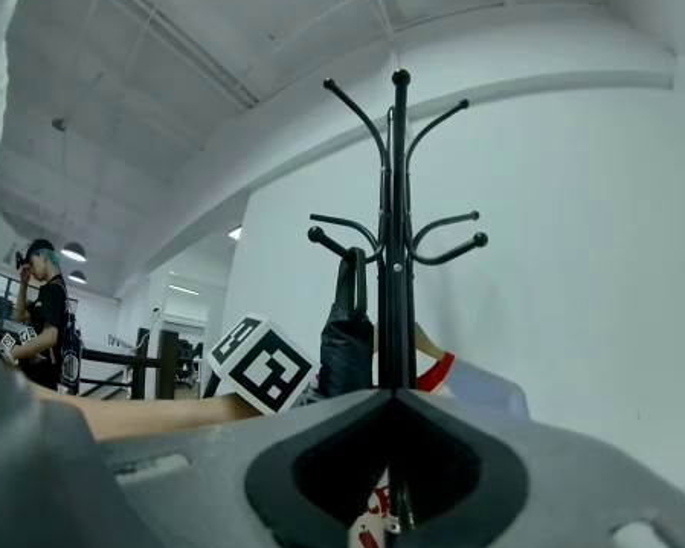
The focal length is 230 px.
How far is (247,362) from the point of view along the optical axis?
0.198 m

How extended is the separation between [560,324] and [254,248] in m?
1.349

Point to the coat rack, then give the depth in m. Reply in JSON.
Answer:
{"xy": [397, 235], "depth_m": 0.346}

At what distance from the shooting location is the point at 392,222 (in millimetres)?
350

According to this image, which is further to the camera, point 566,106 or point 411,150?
point 566,106

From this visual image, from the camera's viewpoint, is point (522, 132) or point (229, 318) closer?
point (522, 132)

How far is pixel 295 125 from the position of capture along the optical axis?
1.475 meters

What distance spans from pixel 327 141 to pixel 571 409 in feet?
4.650

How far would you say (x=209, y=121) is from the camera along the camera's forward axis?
105.12 inches

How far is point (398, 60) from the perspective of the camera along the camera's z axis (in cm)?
107.5

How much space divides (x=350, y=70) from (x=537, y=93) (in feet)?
4.363

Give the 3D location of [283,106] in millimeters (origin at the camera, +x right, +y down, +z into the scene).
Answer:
(-576, -1443, 1780)

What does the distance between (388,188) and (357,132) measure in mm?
863

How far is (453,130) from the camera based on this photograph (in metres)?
0.746

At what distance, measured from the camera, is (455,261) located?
0.600 meters

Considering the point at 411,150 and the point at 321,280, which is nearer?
the point at 411,150

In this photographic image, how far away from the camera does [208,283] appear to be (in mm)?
4483

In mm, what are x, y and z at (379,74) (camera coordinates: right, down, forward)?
(167, -1249, 1161)

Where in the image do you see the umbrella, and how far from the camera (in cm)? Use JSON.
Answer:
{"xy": [345, 327], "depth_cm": 26.9}
